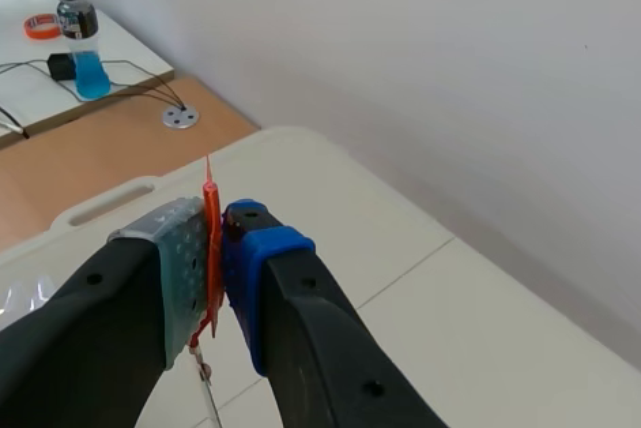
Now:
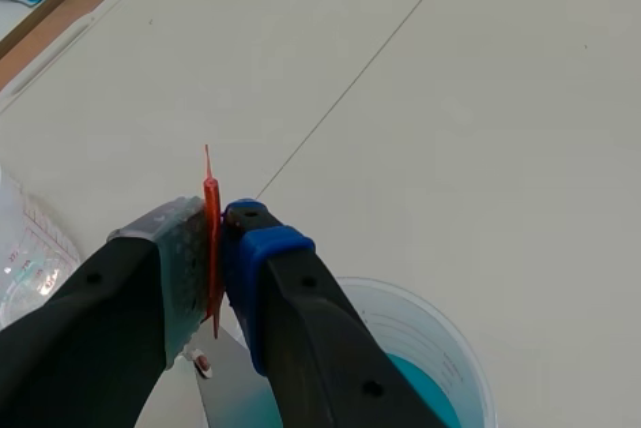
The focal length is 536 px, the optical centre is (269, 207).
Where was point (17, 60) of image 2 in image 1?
[51, 143]
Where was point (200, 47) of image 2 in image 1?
hidden
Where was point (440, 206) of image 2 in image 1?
out of view
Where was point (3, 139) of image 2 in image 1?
[58, 263]
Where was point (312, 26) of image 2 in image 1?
hidden
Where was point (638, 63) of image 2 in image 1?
[509, 392]
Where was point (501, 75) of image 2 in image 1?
[425, 365]
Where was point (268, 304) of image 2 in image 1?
on the gripper
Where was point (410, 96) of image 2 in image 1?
hidden
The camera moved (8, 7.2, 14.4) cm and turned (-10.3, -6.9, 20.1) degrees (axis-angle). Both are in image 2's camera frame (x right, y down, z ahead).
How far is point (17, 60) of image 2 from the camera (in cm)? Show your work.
In image 1: (51, 143)
Lens distortion: small
Corrected for the turn = (51, 143) rotated by (10.3, 6.9, -20.1) degrees = (93, 117)
Parallax in x = 93 - 17 = 76 px
Pixels from centre = 93 - 269 = -176 px
Depth = (focal length * move right - pixels from centre * move ahead) / parallax = (536 * 8 - (-176) * 14.4) / 76 = (4288 - (-2534.4)) / 76 = 6822.4 / 76 = 89.8 cm
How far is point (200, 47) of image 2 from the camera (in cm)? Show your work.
In image 1: hidden, so can't triangulate
Estimated depth ≈ 41.9 cm
